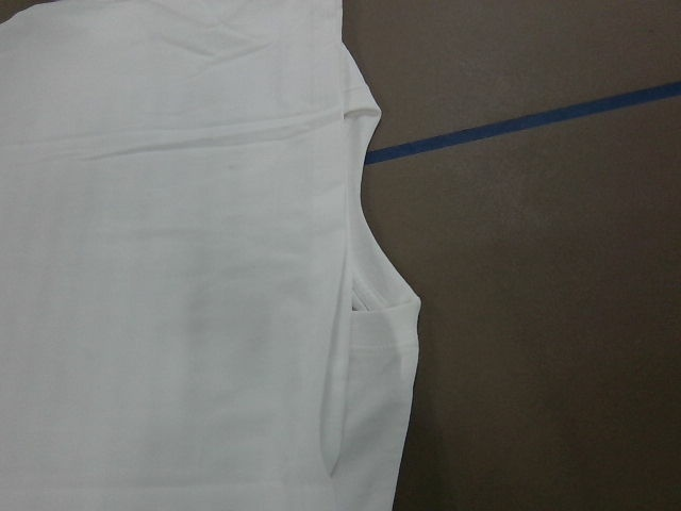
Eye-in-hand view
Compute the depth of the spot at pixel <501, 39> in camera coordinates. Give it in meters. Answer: 0.355 m
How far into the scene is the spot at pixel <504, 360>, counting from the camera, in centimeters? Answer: 26.6 cm
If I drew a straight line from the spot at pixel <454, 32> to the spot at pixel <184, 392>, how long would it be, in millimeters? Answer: 313 mm
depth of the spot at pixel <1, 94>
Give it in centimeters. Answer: 44.0 cm
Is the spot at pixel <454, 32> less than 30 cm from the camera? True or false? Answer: False
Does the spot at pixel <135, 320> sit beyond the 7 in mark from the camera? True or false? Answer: True
